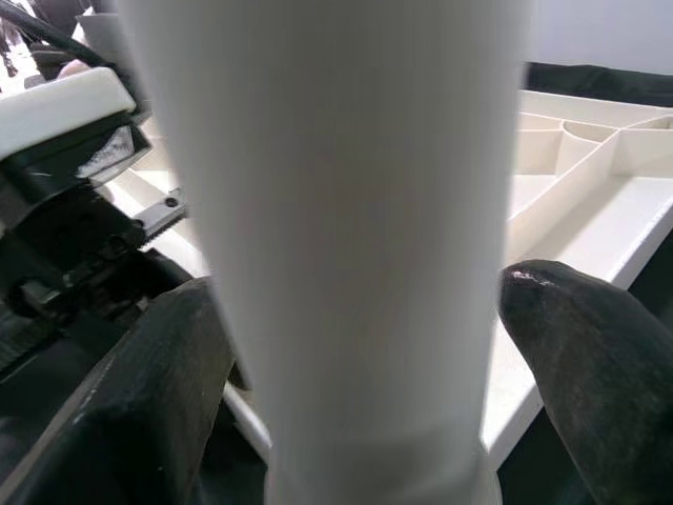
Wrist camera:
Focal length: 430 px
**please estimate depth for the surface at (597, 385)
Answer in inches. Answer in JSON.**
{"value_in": 2.5}

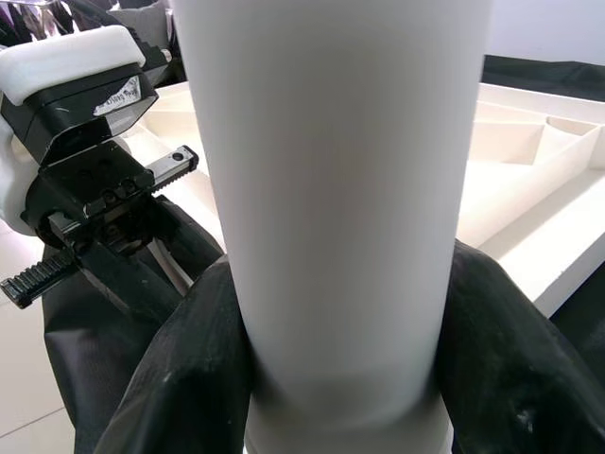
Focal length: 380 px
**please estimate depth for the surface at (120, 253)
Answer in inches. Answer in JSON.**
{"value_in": 6.9}

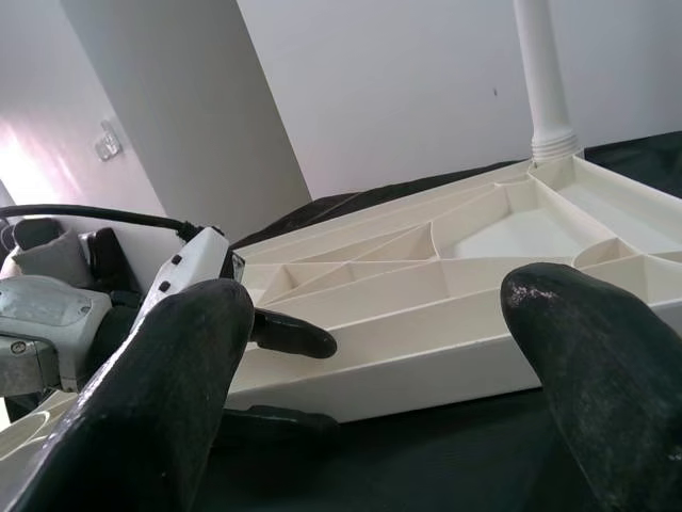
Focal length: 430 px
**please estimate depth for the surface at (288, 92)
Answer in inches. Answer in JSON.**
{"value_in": 35.8}

